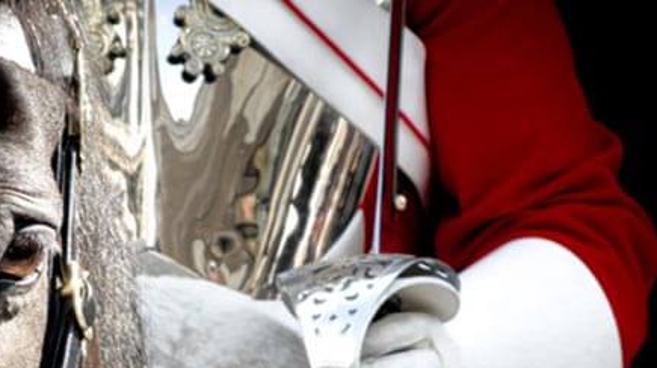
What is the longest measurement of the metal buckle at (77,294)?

About 0.05 meters, I think.

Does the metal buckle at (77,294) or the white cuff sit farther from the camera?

The white cuff is farther.

